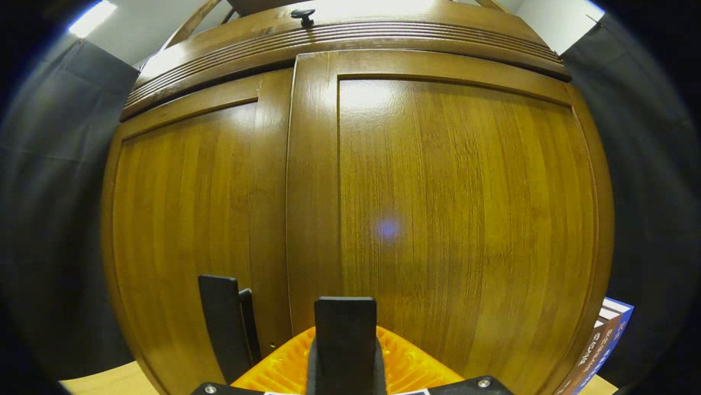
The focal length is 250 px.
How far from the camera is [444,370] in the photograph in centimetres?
7.4

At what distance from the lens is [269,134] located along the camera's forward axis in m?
0.187

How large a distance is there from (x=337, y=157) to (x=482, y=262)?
0.136 m

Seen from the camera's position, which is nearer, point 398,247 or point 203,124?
point 398,247

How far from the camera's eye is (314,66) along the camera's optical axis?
0.189 metres

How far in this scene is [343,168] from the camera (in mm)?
173

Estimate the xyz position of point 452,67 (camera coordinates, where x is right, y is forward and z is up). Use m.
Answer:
(0.090, 0.173, 0.131)

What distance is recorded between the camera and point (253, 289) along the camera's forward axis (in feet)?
0.559

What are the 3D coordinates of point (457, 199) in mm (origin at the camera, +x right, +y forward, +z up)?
(75, 160, 0)

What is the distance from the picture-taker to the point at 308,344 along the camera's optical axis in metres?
0.109

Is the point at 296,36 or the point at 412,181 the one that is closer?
the point at 412,181

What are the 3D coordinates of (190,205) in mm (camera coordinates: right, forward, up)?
(-146, 190, -5)

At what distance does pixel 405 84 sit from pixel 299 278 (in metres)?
0.191

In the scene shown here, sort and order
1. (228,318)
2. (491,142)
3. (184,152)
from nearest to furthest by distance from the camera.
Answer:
1. (228,318)
2. (491,142)
3. (184,152)

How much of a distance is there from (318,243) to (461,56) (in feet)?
0.746

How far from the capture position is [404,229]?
6.38 inches

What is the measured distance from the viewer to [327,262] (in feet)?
0.536

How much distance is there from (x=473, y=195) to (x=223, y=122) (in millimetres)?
222

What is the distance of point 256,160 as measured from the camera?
0.185 m

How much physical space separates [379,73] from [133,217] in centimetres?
30.8

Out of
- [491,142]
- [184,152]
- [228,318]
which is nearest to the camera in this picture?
[228,318]

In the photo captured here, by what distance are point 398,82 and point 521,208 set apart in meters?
0.148
